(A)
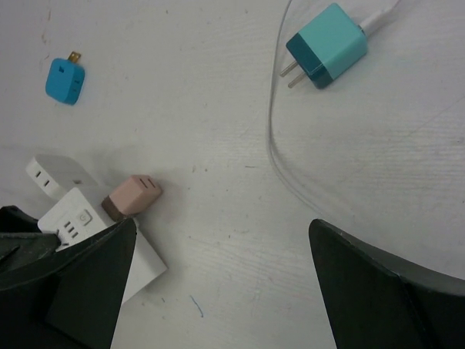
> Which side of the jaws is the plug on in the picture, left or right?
left
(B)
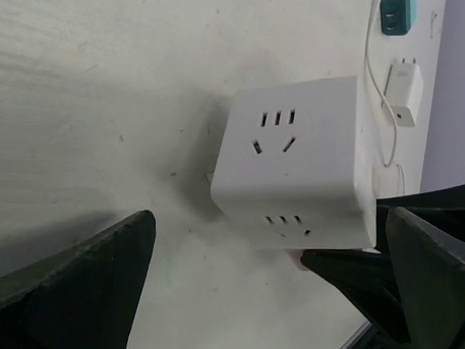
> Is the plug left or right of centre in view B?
right
